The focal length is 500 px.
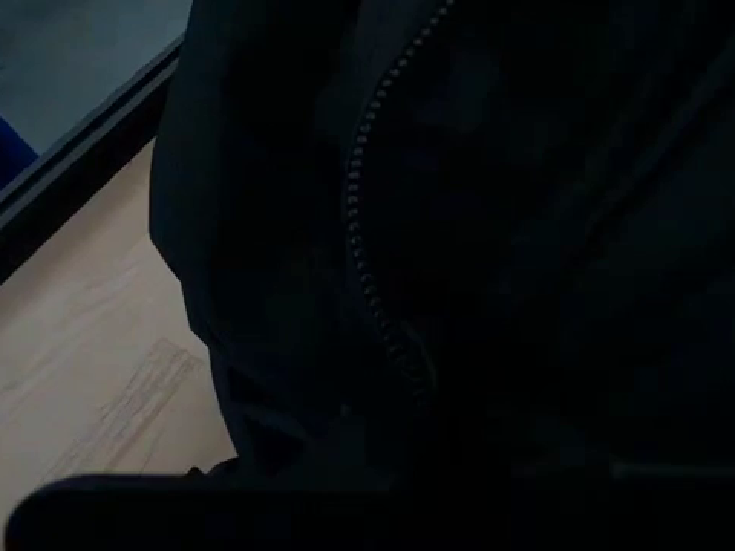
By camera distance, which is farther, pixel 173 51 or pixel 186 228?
pixel 173 51

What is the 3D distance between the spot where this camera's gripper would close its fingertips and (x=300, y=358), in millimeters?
30

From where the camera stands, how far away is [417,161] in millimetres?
112

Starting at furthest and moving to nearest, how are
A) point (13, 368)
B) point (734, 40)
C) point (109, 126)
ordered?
point (109, 126) → point (13, 368) → point (734, 40)

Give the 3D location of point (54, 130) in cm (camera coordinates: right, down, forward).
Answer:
(-103.9, -47.9, 163.2)

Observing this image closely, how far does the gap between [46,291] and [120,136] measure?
85mm

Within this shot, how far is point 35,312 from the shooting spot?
0.21 metres

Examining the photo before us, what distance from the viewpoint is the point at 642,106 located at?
0.393 feet

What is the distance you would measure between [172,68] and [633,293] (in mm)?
249

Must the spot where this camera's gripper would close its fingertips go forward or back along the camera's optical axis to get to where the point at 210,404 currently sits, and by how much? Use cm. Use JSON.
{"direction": "forward", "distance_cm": 7.5}

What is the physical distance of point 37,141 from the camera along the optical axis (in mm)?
1612

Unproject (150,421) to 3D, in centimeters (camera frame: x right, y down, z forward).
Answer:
(-8.1, 5.5, 18.4)

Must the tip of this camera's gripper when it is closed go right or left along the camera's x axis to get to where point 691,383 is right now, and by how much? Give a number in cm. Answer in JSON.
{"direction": "right", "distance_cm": 7.4}

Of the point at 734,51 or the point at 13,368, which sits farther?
the point at 13,368

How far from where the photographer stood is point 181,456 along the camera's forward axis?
0.18 meters

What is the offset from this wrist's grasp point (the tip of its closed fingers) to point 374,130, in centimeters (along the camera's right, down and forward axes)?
(-0.9, -5.0, -0.7)

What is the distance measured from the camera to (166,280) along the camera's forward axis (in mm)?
214

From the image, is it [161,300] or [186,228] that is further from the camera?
[161,300]

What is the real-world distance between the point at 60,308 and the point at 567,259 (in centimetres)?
20.4

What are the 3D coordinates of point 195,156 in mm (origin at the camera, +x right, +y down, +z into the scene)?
(-41, -28, 116)

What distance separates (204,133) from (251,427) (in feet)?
0.28

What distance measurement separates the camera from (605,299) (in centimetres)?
13.0

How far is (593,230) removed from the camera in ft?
0.41

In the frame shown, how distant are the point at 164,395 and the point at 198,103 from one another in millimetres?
120

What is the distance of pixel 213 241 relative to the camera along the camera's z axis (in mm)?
120

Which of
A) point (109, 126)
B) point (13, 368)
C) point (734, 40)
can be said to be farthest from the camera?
point (109, 126)

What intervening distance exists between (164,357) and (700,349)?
18.1 cm
